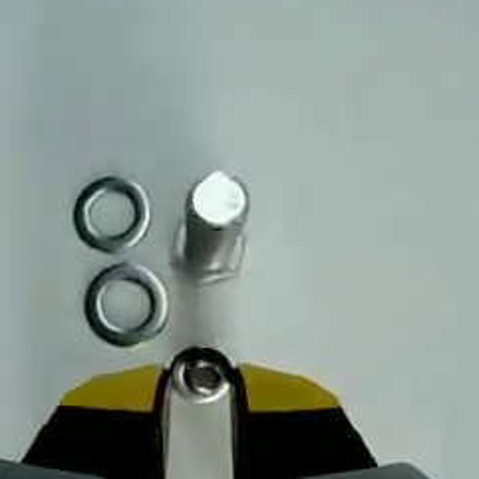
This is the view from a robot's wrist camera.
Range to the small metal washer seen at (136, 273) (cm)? 17.8
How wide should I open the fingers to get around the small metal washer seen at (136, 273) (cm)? 3.6
